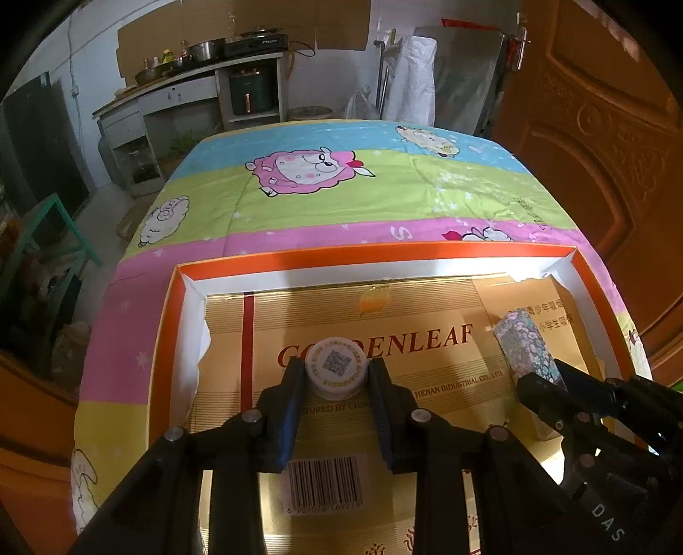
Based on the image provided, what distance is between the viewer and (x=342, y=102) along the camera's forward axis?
1433 mm

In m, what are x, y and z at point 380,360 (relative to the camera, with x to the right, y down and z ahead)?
(0.019, 0.029, 0.117)

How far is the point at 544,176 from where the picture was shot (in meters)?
0.52

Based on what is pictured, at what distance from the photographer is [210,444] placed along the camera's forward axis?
6.8 cm

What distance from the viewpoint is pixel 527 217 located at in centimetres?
22.7

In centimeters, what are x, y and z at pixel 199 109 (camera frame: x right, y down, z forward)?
(-88.4, -119.4, 116.5)

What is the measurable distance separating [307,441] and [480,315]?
0.408 ft

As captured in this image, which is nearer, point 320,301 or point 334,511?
point 334,511

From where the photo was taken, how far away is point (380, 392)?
3.69 inches

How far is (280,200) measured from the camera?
0.708 ft

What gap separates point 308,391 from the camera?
0.12 m

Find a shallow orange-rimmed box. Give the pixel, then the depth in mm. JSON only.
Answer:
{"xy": [384, 253], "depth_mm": 142}

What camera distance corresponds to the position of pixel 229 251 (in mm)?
179

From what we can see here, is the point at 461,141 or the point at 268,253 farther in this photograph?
the point at 461,141

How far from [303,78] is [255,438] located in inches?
74.27

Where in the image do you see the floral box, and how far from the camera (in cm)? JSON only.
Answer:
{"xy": [523, 341], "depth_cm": 11.9}

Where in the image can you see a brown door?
[598,127]

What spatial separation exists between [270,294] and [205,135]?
178.1 centimetres

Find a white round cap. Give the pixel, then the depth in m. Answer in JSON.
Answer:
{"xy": [337, 362], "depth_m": 0.118}

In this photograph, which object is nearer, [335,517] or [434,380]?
[335,517]

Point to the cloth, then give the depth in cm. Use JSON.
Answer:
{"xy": [341, 200], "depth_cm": 21.5}

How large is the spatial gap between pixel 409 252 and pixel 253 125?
4.966ft
